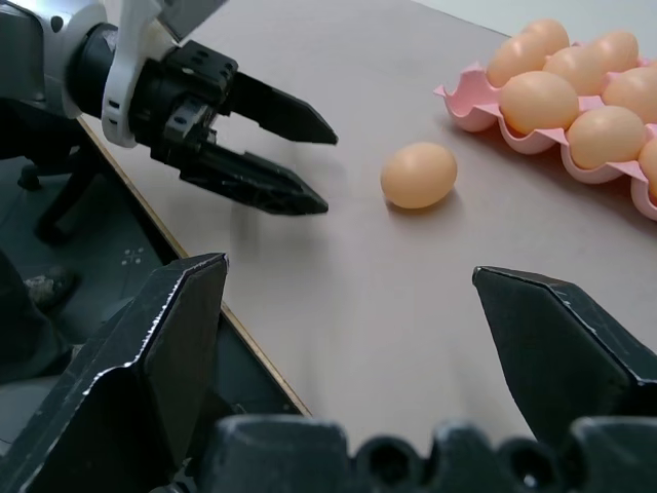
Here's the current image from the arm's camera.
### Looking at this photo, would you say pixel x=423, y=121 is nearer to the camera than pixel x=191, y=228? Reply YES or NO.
NO

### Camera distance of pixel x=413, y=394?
18.7 centimeters

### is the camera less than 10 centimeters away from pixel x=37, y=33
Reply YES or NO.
NO

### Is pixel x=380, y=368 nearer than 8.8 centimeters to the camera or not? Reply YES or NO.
NO

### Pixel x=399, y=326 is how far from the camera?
21.0 centimeters

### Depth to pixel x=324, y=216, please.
26.0 centimeters

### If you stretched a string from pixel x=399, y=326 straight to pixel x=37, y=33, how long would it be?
22.7 centimeters

